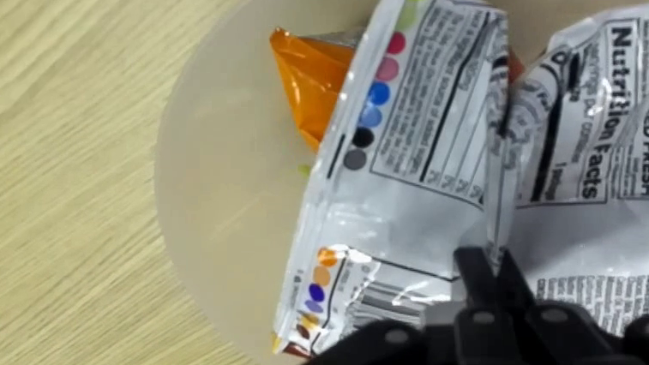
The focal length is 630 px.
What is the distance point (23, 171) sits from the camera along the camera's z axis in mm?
337

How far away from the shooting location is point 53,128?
322 mm

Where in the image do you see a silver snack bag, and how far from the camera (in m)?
(408,221), 0.170 m

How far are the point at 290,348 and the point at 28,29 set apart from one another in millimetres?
205

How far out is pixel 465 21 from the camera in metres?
0.161

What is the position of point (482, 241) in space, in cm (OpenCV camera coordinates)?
(4.2, 1.6, 16.5)

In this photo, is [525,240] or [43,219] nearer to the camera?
[525,240]

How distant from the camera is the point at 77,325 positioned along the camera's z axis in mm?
384

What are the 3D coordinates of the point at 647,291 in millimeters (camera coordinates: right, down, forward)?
(88, 30, 164)

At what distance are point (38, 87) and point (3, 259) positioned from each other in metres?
0.113

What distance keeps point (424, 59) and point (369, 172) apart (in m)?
0.032

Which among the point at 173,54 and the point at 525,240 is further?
the point at 173,54

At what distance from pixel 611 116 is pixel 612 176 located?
16 mm

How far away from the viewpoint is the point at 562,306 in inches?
5.06

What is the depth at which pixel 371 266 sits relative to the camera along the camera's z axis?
0.570 ft

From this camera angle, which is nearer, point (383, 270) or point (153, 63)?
point (383, 270)

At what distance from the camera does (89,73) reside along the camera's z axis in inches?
12.04

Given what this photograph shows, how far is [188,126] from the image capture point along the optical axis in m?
0.226
